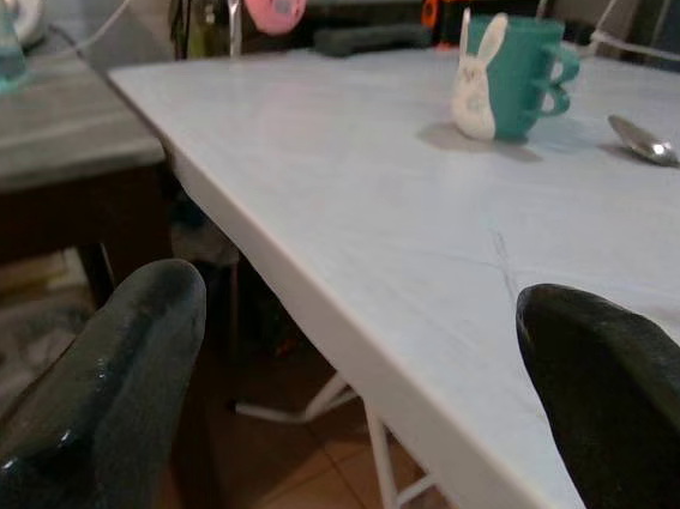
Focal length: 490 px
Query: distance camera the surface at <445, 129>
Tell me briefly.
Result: 45.2 centimeters, roughly.
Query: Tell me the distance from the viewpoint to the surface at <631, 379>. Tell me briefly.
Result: 6.8 centimeters or so.
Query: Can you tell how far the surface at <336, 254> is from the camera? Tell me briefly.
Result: Roughly 27.0 centimeters from the viewpoint.
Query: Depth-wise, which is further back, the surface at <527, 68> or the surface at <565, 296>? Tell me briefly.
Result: The surface at <527, 68> is more distant.
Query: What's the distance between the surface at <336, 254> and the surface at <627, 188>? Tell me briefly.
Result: Approximately 23.4 centimeters.
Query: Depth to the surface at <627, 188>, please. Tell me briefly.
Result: 35.8 centimeters from the camera.
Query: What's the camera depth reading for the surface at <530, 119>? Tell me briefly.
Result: 39.9 centimeters or so.
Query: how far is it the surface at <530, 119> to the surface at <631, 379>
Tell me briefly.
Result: Around 37.3 centimeters.
